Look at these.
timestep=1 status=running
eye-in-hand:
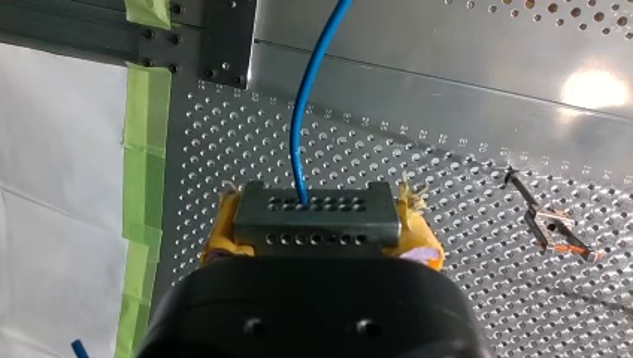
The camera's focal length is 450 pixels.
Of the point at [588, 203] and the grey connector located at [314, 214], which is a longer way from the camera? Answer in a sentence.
Between the point at [588, 203] and the grey connector located at [314, 214], the object deeper in the scene is the point at [588, 203].
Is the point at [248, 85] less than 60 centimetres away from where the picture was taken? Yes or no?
Yes.
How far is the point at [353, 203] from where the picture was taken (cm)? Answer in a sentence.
Along the camera's viewing axis, the point at [353, 203] is 12.2 centimetres out.
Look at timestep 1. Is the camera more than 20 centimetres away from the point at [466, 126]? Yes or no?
Yes.
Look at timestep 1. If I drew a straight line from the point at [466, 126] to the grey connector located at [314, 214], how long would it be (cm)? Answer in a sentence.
The vector from the point at [466, 126] to the grey connector located at [314, 214] has a length of 36.8 centimetres.
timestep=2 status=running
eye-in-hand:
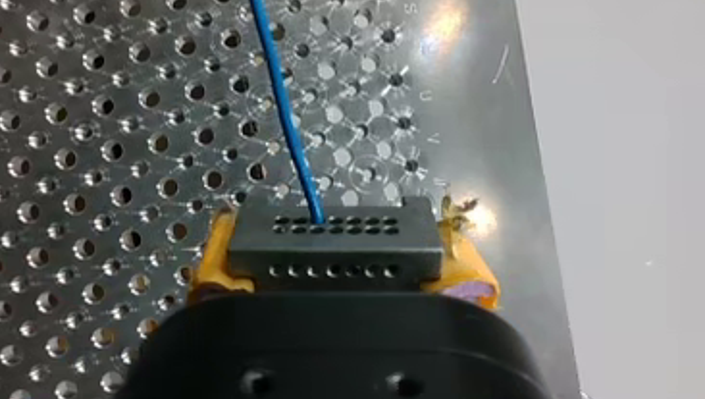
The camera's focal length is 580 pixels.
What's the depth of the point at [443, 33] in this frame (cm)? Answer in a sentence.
The image puts the point at [443, 33] at a depth of 27.0 centimetres.
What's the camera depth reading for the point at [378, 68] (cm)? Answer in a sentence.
Along the camera's viewing axis, the point at [378, 68] is 26.6 centimetres out.
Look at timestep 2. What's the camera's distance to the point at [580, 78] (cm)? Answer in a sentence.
The point at [580, 78] has a depth from the camera of 28.8 centimetres.
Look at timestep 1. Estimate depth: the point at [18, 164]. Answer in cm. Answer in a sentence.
The depth of the point at [18, 164] is 56.1 centimetres.
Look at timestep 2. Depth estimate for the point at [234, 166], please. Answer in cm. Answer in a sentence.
The estimated depth of the point at [234, 166] from the camera is 25.9 centimetres.
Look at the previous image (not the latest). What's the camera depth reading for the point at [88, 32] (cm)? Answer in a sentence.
Measured from the camera, the point at [88, 32] is 48.9 centimetres away.
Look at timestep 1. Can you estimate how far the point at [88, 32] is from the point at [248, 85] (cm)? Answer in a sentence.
The straight-line distance between the point at [248, 85] and the point at [88, 32] is 18.7 centimetres.
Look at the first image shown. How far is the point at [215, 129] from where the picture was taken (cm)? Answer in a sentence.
The scene depth at the point at [215, 129] is 49.7 centimetres.
